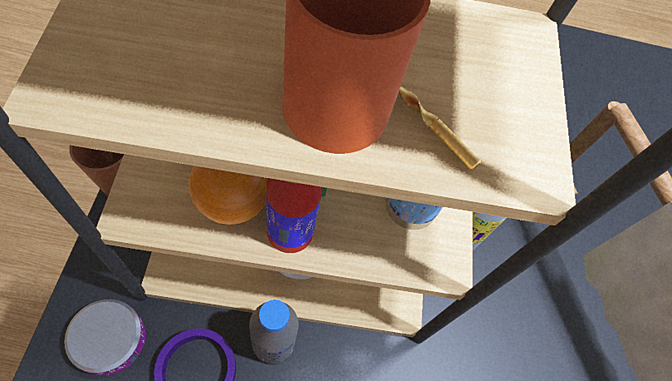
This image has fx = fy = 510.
Looking through the camera, the bottle at <291, 214> is about 16.2 inches away.
Weighing point <291, 329> against point <326, 0> for camera distance, the nearer is point <326, 0>.
In this image, the depth of the can at <105, 337> is roughly 23.6 inches.
Comparing how far point <382, 238> and point <251, 285> are from the camera, the nearer is point <382, 238>.
The scene depth at point <108, 309> is 24.2 inches.
